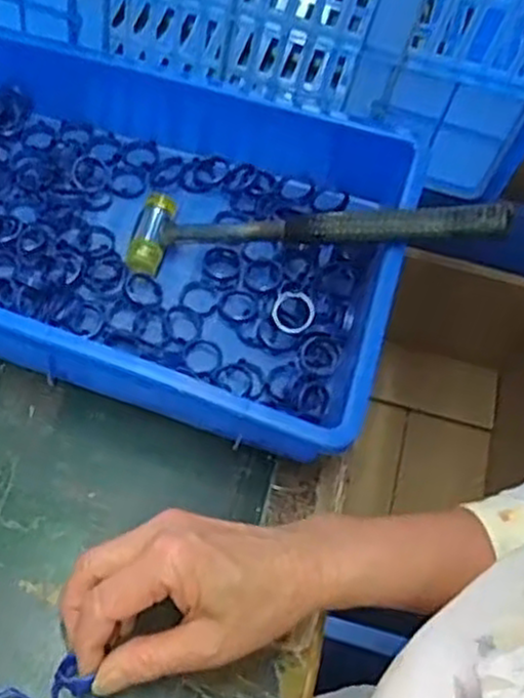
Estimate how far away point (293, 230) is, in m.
0.479
